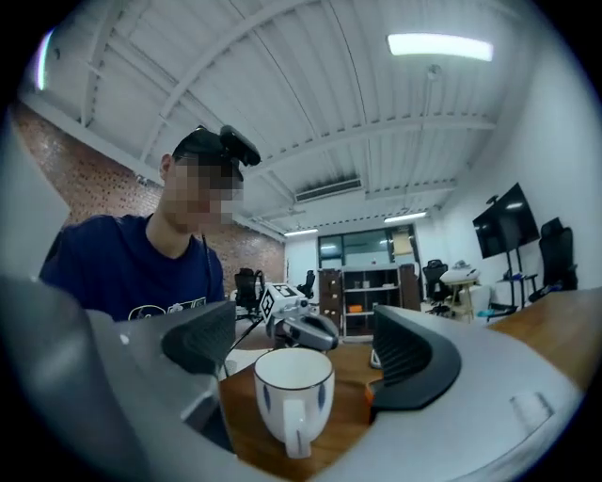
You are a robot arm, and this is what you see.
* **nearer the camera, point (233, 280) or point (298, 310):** Point (298, 310)
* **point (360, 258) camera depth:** 4.68m
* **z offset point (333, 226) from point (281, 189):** 2.15m
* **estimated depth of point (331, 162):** 2.37m
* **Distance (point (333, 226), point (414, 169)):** 3.24m
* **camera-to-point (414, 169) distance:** 2.31m
